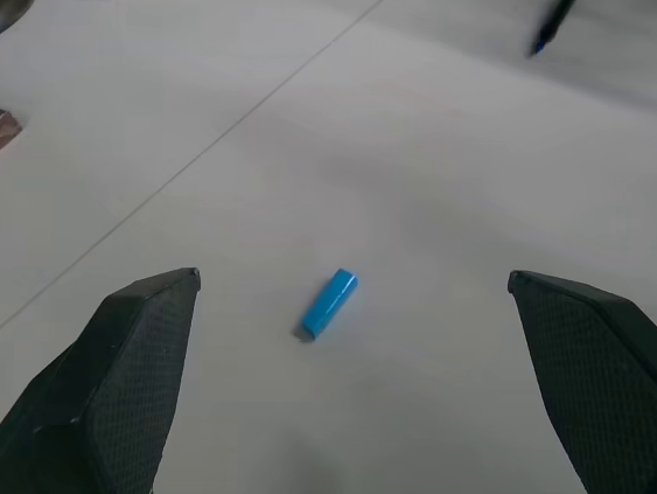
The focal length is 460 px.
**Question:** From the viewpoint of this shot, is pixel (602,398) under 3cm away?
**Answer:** No.

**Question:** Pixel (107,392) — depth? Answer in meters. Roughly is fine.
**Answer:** 0.06m.

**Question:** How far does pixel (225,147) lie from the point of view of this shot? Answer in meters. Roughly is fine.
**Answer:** 0.28m.

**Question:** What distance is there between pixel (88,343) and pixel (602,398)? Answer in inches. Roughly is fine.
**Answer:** 3in.

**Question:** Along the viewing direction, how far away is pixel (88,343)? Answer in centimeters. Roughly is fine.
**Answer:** 6cm.

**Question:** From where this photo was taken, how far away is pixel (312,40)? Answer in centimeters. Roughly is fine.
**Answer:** 34cm.

